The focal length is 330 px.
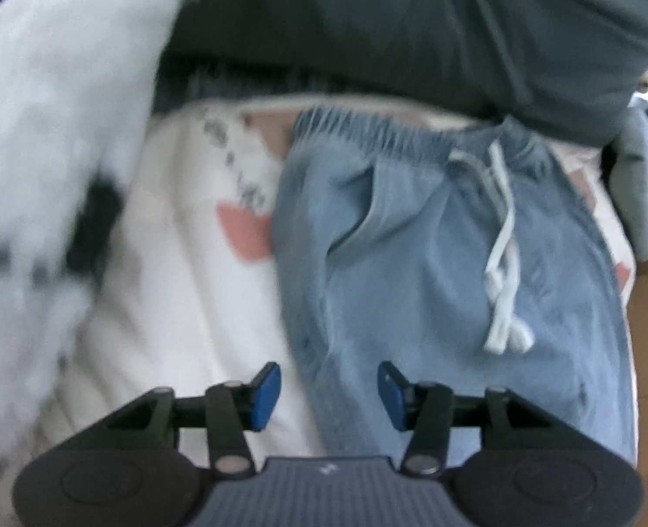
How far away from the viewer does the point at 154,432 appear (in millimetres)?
62

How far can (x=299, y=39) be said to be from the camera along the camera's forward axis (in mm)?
210

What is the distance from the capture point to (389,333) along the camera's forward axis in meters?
0.184

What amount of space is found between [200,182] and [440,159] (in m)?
0.183

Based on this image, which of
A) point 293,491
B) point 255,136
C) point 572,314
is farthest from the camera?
point 572,314

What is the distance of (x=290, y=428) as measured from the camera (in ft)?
0.502

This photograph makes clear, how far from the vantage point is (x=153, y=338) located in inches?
5.57

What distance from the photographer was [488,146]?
0.853 feet

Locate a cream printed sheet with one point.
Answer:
[186,264]

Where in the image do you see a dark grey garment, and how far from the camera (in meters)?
(418, 46), 0.234 meters

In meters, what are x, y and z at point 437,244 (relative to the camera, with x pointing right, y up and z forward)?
(0.084, 0.015, 0.229)

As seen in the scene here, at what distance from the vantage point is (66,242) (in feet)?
0.226

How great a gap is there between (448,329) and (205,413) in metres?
0.181

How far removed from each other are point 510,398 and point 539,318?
0.220m

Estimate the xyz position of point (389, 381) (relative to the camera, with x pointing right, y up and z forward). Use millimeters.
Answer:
(24, -42, 109)

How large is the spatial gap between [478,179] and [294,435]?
0.252 meters

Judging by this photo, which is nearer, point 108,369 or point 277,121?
point 108,369

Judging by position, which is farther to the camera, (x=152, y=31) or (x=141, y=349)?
(x=141, y=349)

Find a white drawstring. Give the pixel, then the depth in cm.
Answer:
(503, 291), 22.4 cm

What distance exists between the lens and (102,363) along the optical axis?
0.128 meters
